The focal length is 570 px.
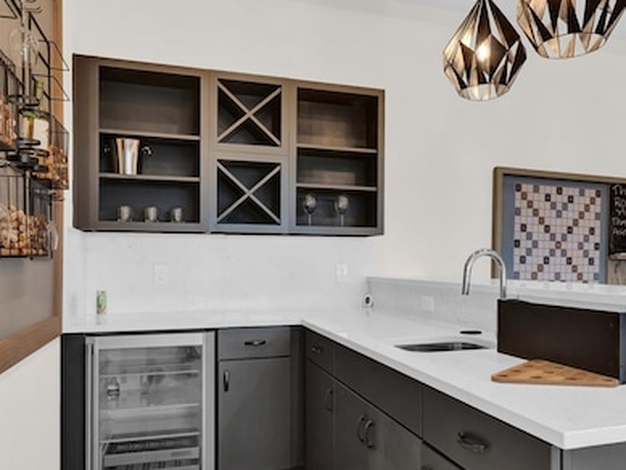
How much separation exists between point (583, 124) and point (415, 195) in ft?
5.19

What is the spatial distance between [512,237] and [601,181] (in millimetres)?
952

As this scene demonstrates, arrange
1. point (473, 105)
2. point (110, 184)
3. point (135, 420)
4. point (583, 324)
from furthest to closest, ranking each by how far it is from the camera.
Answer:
point (473, 105) > point (110, 184) > point (135, 420) > point (583, 324)

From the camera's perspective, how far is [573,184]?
4303 mm

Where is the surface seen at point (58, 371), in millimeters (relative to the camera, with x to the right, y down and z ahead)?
(-1161, 628, 2631)

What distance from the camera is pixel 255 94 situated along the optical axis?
140 inches

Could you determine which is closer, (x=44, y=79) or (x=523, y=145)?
(x=44, y=79)

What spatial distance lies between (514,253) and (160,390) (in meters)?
2.64

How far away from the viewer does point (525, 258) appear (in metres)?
4.09

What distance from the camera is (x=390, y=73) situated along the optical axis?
3938mm

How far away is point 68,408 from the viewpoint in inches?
106

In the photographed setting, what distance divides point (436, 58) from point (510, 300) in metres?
2.50

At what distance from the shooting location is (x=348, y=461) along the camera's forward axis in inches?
89.0

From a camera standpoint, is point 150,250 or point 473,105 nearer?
point 150,250

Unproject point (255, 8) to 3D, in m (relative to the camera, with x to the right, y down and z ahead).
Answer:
(-0.36, -1.42, 3.68)

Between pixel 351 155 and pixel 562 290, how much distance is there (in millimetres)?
1930

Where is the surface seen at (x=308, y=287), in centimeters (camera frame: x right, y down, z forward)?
(-3, 35, 368)

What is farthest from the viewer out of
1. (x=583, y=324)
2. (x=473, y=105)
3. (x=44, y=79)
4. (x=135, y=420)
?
(x=473, y=105)

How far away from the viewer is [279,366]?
9.78ft

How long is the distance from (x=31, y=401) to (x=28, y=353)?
10.5 inches

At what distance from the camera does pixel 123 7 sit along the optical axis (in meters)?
3.45

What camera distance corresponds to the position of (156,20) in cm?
351
